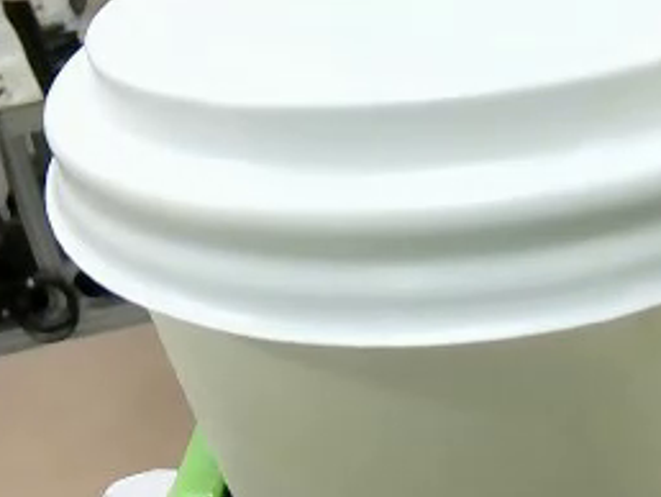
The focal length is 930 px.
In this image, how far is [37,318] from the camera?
2.487 metres

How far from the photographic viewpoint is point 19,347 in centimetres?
245.7

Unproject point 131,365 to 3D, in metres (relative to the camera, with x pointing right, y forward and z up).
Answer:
(-0.208, 0.958, -0.123)

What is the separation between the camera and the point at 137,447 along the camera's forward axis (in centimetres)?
84.4

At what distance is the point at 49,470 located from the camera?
835 mm

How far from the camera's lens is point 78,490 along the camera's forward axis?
0.804 metres

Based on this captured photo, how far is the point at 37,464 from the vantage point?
0.843 meters

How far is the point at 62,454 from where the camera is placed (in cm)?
85.1

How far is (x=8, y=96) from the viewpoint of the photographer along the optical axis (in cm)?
213.8

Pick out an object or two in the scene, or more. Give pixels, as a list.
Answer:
- held cup [480, 349]
